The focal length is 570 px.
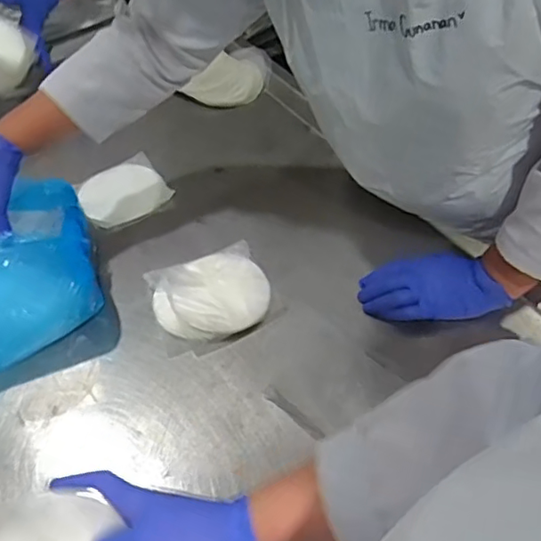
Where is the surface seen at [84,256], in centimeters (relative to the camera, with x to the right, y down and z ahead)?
(-23.5, -1.7, 72.2)

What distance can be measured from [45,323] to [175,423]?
193 mm

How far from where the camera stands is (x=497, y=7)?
462mm

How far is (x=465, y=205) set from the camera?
2.218ft

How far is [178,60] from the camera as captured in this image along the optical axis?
0.744 meters

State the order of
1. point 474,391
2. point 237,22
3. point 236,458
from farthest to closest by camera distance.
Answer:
point 237,22
point 236,458
point 474,391

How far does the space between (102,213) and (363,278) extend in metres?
0.397

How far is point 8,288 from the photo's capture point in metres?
0.642

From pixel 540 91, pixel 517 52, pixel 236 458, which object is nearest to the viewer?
pixel 517 52

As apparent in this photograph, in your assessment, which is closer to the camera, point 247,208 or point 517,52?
point 517,52

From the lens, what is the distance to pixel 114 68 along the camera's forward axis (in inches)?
27.97

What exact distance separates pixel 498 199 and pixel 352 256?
22.3 centimetres

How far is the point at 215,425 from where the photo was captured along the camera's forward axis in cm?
65.7

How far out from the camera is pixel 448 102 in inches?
21.34

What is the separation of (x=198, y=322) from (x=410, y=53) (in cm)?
39.8

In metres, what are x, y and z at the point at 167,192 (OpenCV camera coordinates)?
(-0.155, -0.117, 0.865)

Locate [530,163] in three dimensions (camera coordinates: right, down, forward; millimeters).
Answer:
(283, -116, 622)

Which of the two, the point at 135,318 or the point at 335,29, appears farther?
the point at 135,318

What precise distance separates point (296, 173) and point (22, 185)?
1.292 ft

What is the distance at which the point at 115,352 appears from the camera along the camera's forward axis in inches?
27.82

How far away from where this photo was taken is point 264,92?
1.040 meters

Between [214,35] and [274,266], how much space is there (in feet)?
1.008

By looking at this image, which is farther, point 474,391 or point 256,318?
point 256,318
